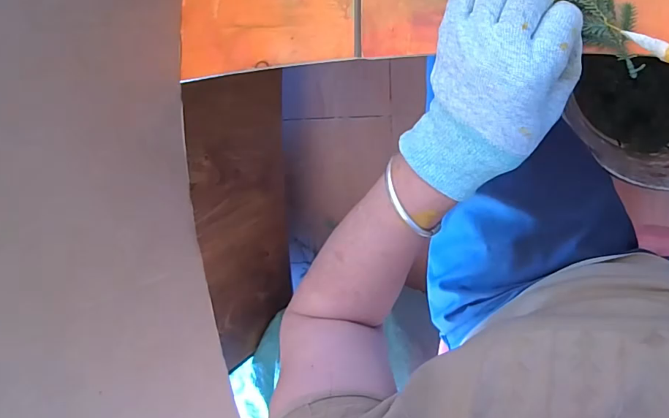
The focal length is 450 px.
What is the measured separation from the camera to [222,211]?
27.87 inches

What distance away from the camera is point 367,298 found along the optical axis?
34.1cm

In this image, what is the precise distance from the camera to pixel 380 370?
1.070ft

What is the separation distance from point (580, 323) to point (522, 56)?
18.3 cm

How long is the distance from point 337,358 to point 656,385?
0.215m

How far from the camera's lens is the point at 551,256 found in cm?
38.2

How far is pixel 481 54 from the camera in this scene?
0.213 metres

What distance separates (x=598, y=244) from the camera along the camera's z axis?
374 mm

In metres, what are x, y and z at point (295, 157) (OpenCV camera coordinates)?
(-0.084, -0.108, 0.962)

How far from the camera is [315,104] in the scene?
3.030 feet

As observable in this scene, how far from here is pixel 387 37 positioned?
0.298m

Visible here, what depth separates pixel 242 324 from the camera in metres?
0.759

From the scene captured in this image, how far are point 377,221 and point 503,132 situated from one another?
0.118 meters

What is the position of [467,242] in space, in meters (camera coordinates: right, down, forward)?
(0.130, 0.033, 0.427)

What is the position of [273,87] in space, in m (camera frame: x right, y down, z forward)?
(-0.116, -0.212, 0.782)

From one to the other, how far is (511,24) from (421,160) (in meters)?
0.101
